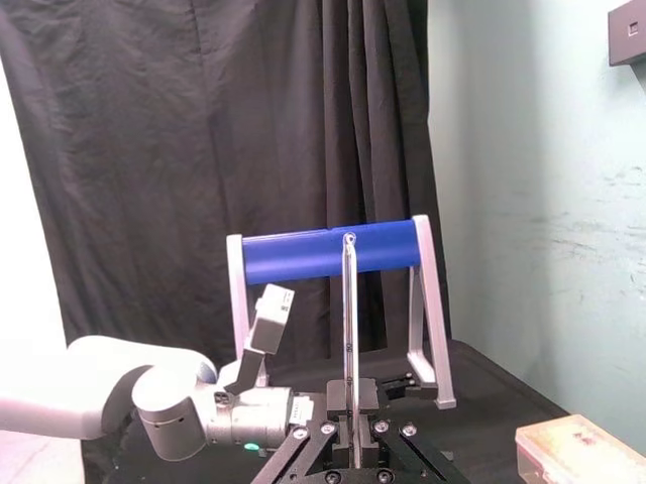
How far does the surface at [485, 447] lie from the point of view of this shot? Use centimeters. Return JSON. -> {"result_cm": 48.7}
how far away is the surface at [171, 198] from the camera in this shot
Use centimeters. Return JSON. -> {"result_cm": 128.7}
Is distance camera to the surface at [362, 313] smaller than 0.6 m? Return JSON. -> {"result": false}
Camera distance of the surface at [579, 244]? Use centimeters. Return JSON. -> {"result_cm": 81.5}
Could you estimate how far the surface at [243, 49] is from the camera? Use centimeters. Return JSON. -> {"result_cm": 119.5}
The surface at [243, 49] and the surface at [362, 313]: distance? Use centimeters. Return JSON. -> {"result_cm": 86.4}
